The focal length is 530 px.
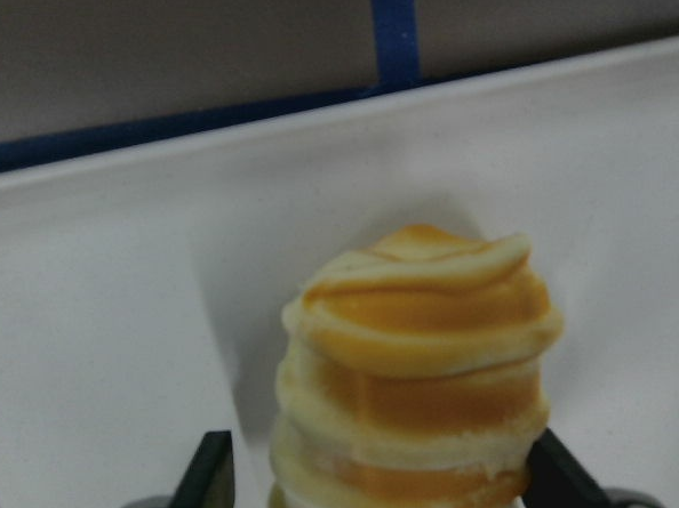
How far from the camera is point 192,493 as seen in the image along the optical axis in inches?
4.52

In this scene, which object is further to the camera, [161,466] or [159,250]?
[161,466]

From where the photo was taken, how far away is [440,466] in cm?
10.3

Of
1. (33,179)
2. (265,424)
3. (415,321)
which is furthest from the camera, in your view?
(265,424)

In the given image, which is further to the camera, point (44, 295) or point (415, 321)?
point (44, 295)

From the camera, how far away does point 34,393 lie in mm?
145

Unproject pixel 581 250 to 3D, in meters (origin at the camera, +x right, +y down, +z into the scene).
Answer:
(0.066, -0.001, 0.145)

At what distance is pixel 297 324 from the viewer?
11.0cm

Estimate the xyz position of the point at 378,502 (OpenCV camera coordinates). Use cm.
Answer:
(0.8, 5.0, 10.6)

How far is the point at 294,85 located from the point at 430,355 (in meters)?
0.070

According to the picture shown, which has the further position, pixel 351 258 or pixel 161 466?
pixel 161 466

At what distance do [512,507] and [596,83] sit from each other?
0.102 metres

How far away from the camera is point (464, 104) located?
12.8 centimetres

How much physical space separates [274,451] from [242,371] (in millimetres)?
34

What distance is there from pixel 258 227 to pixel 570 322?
0.306ft

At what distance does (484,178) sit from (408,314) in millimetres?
51

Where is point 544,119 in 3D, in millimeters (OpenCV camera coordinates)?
(51, -34, 132)

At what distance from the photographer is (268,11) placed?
119 millimetres

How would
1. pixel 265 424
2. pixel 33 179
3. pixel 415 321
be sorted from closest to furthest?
pixel 415 321 < pixel 33 179 < pixel 265 424

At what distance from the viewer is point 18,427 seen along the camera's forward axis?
0.148 metres

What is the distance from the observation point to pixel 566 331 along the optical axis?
154 mm

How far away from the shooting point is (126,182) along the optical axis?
0.417 ft
